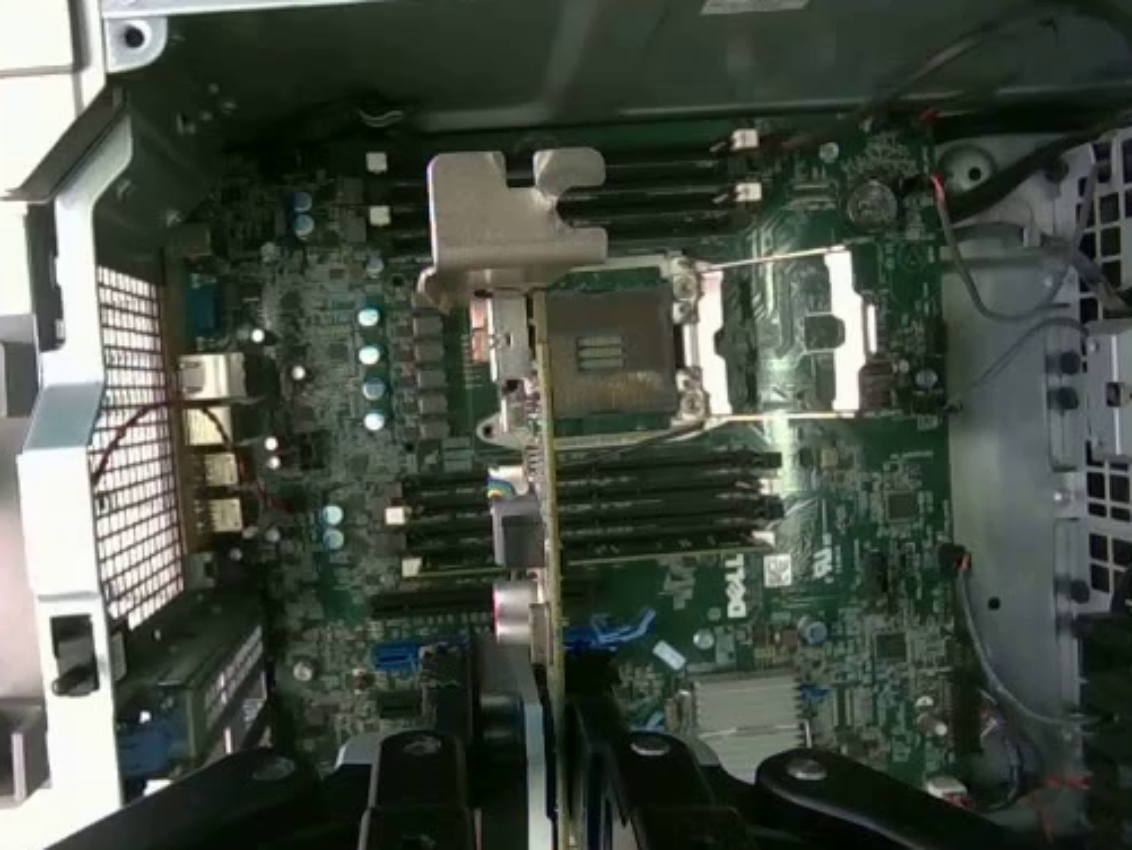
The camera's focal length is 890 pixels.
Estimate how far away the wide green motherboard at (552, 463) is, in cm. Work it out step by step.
Real size ~ 29.6 cm
Edge pixels: (212, 479), (945, 445)
Size in the image = sqrt((945 - 212)**2 + (479 - 445)**2) = 734 px
Distance from the camera = focal length * real size / size in the image = 890 * 29.6 / 734 = 35.9 cm
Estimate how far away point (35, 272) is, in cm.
22.2
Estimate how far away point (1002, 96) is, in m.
0.35
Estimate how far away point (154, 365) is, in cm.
31.1
